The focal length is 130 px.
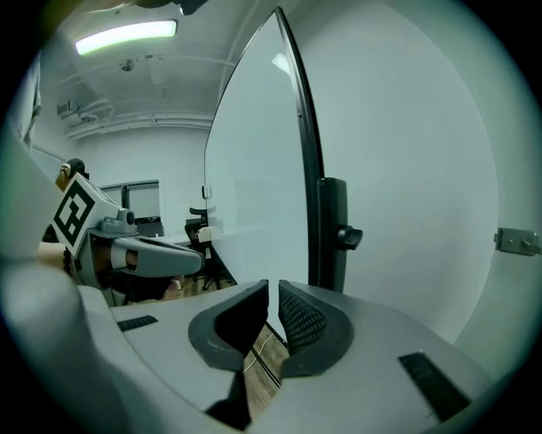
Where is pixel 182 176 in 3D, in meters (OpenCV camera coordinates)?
(-1.637, -0.718, 1.998)

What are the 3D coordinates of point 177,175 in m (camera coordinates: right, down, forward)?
(-1.721, -0.730, 1.953)

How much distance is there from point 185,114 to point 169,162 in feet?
2.974

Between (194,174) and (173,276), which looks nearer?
(173,276)

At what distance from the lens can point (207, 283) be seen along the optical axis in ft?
5.882

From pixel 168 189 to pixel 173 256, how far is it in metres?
2.549

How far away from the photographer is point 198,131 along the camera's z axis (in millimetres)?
2058

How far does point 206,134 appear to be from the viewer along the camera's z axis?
2137 mm

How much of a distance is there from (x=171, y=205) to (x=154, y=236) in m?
0.622

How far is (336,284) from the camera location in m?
0.115

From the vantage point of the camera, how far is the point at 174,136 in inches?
72.39

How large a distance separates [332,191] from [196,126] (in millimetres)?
2892

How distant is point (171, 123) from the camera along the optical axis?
1599 mm

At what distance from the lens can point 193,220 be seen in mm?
2026

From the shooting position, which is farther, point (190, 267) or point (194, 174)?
point (194, 174)

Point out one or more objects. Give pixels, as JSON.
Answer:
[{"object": "black knob", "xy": [351, 237]}]

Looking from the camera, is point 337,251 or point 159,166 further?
point 159,166

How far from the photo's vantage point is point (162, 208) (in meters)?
1.850
